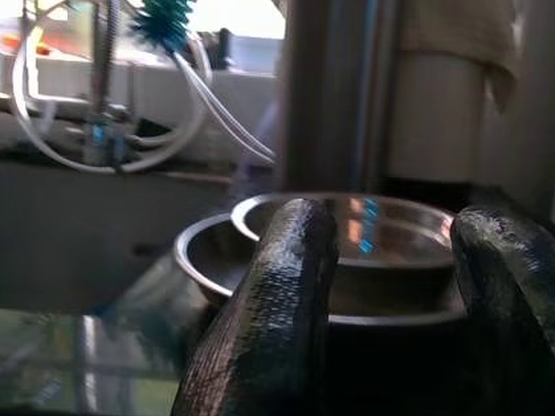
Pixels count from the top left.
How far from the camera would you say the point at (549, 257) is? Round it. Spell it out.
Three inches

Of the point at (16, 90) and the steel bowls at (349, 239), which sits deeper in the scene?
The point at (16, 90)

Could you estimate how far the point at (526, 28) is from the camera? Round it. Spell it out.
Twenty-six inches

What is the direct line distance between the point at (417, 149) and the steel bowls at (349, 239)? Round it. Spell it out.
Ten inches

Compared with the point at (28, 0), is the point at (360, 150) closer to the camera? Answer yes or no.
Yes

Please tell me the depth of the point at (285, 266) as seen from the camera. Round it. Spell it out.
Three inches

